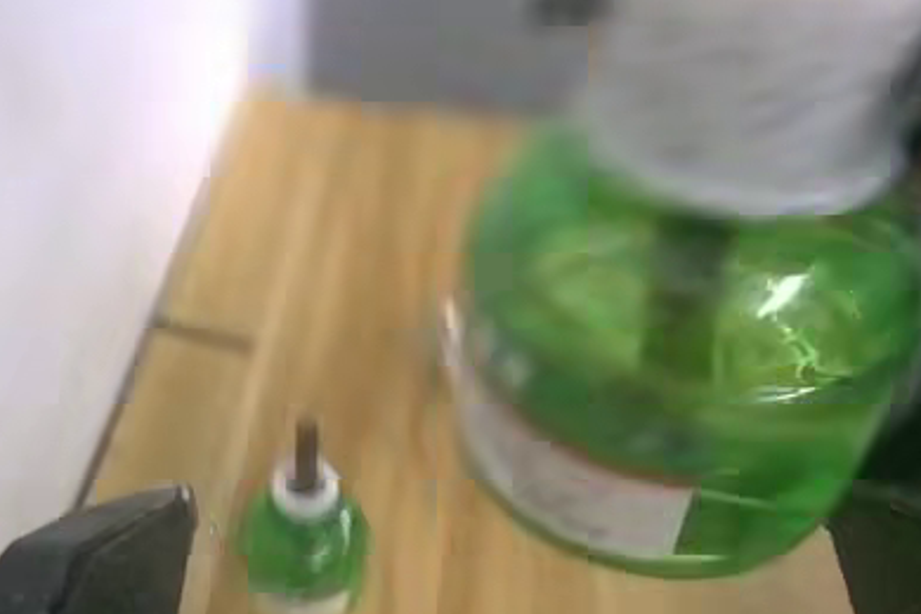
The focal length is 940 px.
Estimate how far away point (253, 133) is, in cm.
52.0
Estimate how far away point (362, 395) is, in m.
0.39
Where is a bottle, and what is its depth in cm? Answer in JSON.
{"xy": [303, 537], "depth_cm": 29.4}
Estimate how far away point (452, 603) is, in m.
0.33
